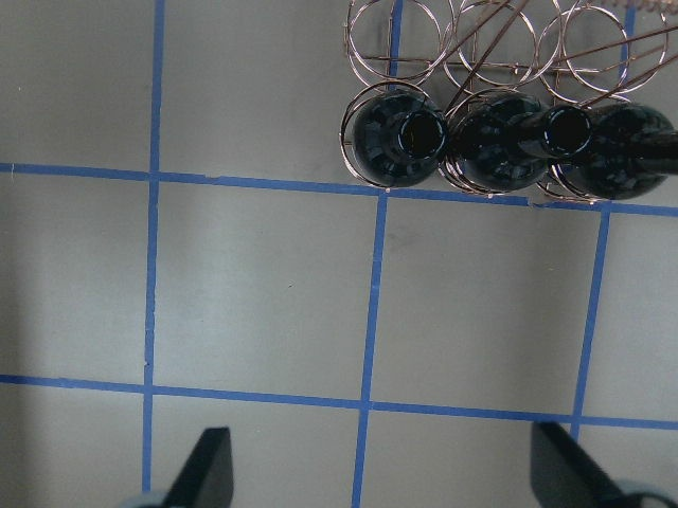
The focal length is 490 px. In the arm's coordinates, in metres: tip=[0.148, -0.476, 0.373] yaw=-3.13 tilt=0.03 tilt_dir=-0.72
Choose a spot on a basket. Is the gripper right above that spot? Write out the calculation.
Basket: pixel (392, 37)
Spot straight below the gripper: (361, 282)
Gap right in the picture ≈ 0.034 m
Gap up in the picture ≈ 0.253 m
Picture right, in the arm's axes = (cos(yaw), sin(yaw)) = (cos(-3.13), sin(-3.13)) = (-1.000, -0.012)
Picture up, in the arm's axes = (-sin(yaw), cos(yaw)) = (0.012, -1.000)
Move = gap right × picture right + gap up × picture up = 0.034 × (-1.000, -0.012) + 0.253 × (0.012, -1.000) = (-0.031, -0.253) m
New position = tip + move = (0.148, -0.476) + (-0.031, -0.253) = (0.117, -0.729) m
Distance to move = √((-0.031)² + (-0.253)²) = 0.255 m
Lined up (within 0.02 m)? 0.255 ≥ 0.02, so no
